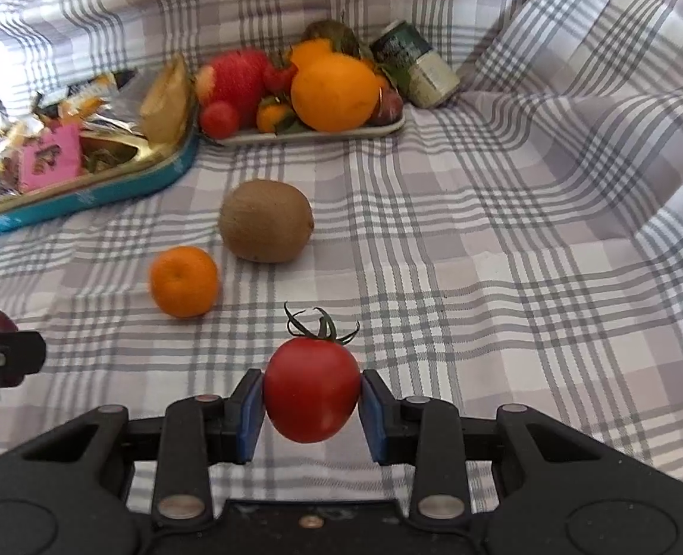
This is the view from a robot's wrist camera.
What distance is point (x=482, y=392) from the camera at? No need to be exact. Tell me briefly.
Answer: The camera sees point (x=482, y=392) at a depth of 214 millimetres.
Distance of point (x=110, y=183) relative to point (x=135, y=291)? No need to be exact. Tell me briefly.
Answer: Taking depth into account, point (x=135, y=291) and point (x=110, y=183) are 115 millimetres apart.
Compute the depth difference, point (x=193, y=112) minus point (x=51, y=311). No need to be exact. Tell me briefly.
Answer: The depth of point (x=193, y=112) exceeds that of point (x=51, y=311) by 110 millimetres.
the depth at point (x=384, y=291)? No need to be exact. Tell me briefly.
Answer: Point (x=384, y=291) appears at a camera distance of 262 millimetres.
